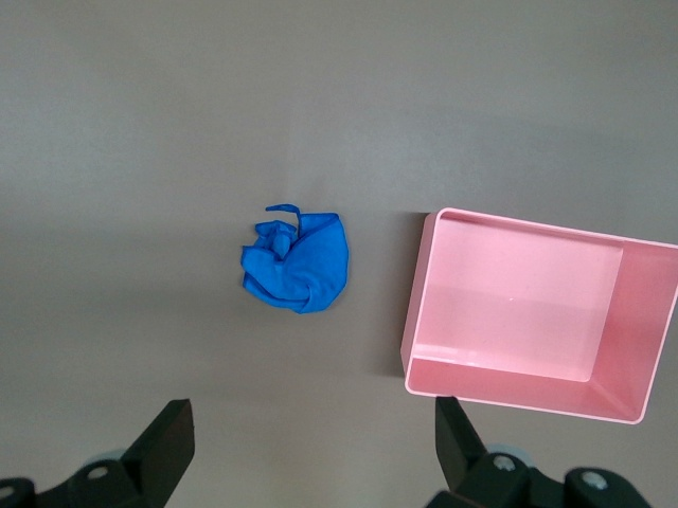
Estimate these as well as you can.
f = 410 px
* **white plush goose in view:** no
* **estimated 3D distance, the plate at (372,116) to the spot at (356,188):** no plate in this image
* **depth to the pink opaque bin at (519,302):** 613 mm
